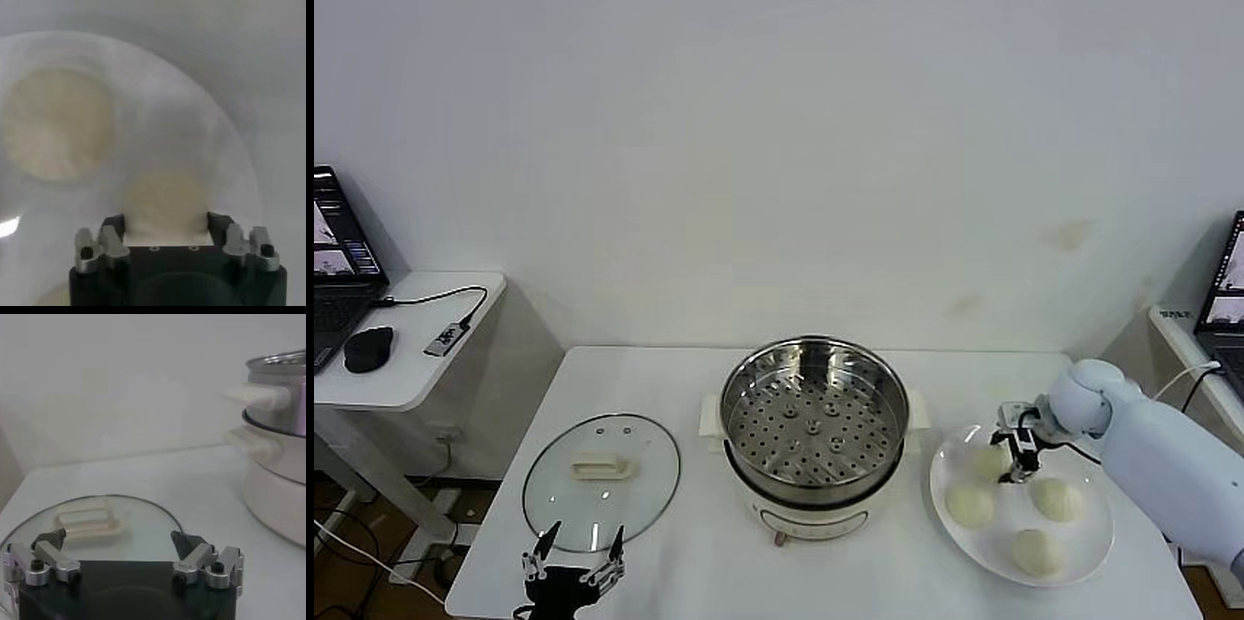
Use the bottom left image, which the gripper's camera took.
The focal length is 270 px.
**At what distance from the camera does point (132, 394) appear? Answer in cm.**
Approximately 65.8cm.

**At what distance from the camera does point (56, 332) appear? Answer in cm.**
Approximately 58.1cm.

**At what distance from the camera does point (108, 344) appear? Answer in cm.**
Approximately 60.7cm.

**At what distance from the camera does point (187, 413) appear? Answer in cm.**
Approximately 69.5cm.

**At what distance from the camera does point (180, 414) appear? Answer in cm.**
Approximately 69.3cm.

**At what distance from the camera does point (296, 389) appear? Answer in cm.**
Approximately 30.3cm.

